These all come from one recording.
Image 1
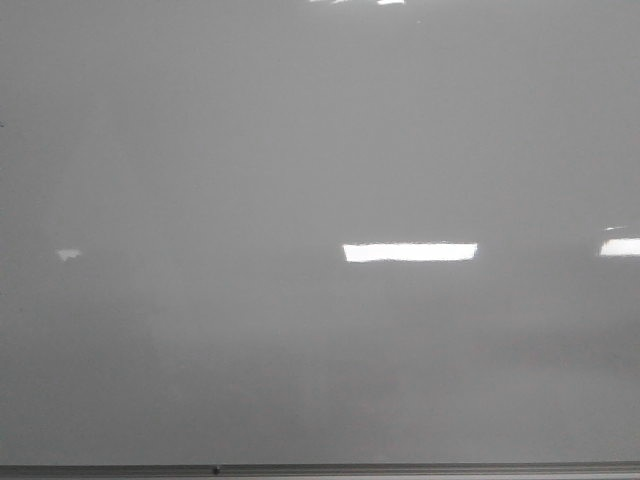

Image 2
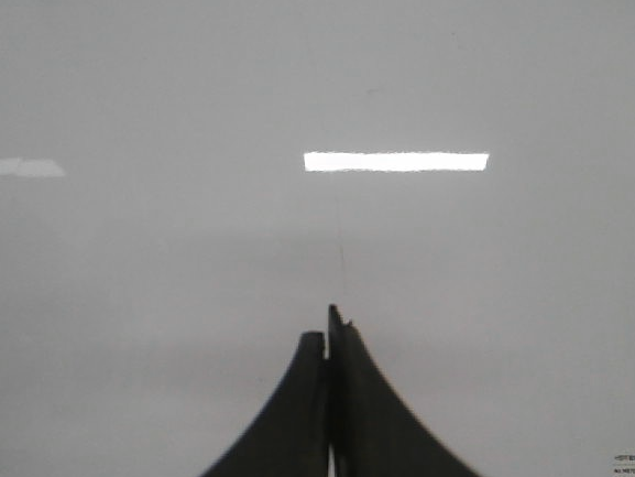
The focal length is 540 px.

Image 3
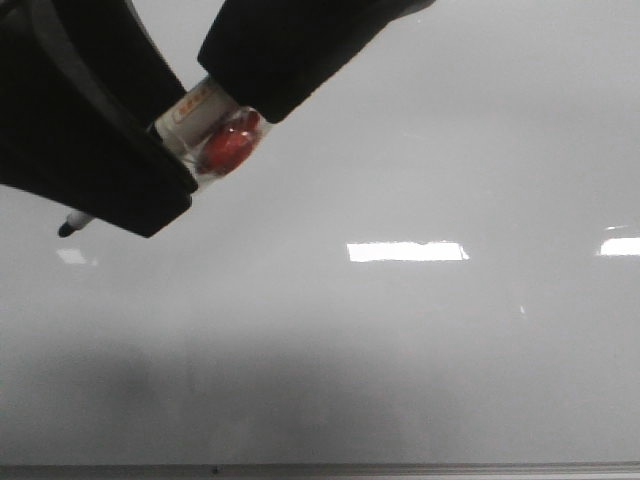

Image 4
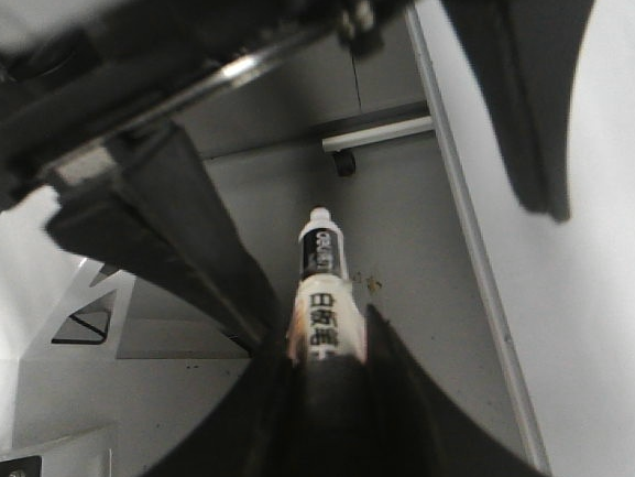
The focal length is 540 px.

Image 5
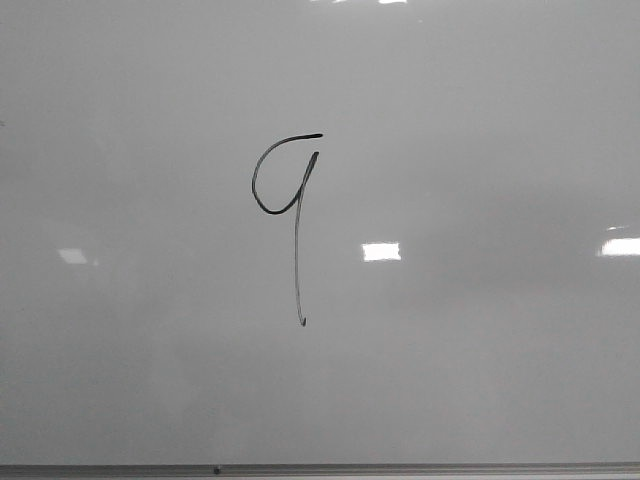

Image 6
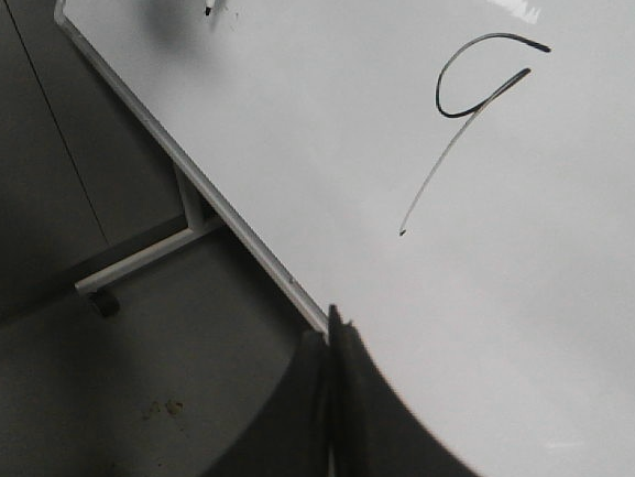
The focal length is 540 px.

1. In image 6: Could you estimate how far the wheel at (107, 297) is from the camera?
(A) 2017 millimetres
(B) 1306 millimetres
B
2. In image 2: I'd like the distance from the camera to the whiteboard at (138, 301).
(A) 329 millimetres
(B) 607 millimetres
A
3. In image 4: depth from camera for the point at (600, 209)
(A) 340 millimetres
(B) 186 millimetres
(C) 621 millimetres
A
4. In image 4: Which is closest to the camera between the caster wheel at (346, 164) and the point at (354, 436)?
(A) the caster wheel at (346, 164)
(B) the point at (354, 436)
B
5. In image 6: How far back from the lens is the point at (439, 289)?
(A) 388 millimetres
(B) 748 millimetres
A
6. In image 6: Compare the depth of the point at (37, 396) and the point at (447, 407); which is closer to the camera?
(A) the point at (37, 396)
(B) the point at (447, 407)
B
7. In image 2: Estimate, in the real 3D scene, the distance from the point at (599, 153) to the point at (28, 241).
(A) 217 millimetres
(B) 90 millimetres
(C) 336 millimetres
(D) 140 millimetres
C
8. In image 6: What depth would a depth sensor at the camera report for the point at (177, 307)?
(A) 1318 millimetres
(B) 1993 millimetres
A
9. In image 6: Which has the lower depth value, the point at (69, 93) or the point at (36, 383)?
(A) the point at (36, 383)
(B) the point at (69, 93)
B
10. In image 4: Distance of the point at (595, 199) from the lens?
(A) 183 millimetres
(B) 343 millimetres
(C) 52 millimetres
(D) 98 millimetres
B
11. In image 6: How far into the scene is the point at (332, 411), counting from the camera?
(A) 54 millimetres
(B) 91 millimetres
B
